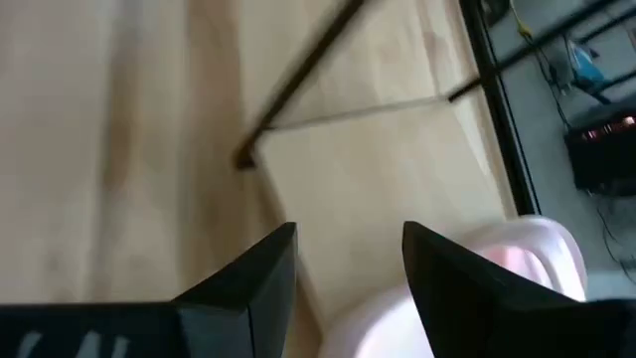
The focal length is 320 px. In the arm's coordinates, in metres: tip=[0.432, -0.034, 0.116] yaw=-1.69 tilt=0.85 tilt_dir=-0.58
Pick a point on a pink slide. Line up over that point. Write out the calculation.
Pink slide: at (515, 261)
Going straight down, the gripper lands at: (254, 269)
Error right in the image ≈ 0.165 m
Error up in the image ≈ 0.008 m
Image right, in the arm's axes = (cos(yaw), sin(yaw)) = (cos(-1.69), sin(-1.69)) = (-0.119, -0.993)
Image up, in the arm's axes = (-sin(yaw), cos(yaw)) = (0.993, -0.119)
Move = error right * image right + error up * image up = 0.165 * (-0.119, -0.993) + 0.008 * (0.993, -0.119) = (-0.012, -0.165) m
Target = tip + move = (0.432, -0.034) + (-0.012, -0.165) = (0.420, -0.199) m
Length of the move = sqrt((-0.012)^2 + (-0.165)^2) = 0.165 m
Lined up already (within 0.02 m)? 0.165 >= 0.02, so no
